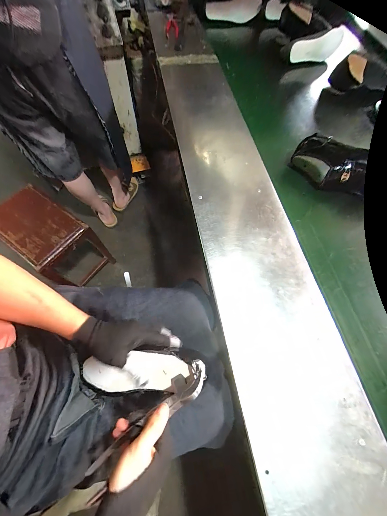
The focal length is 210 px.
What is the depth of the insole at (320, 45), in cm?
87.1
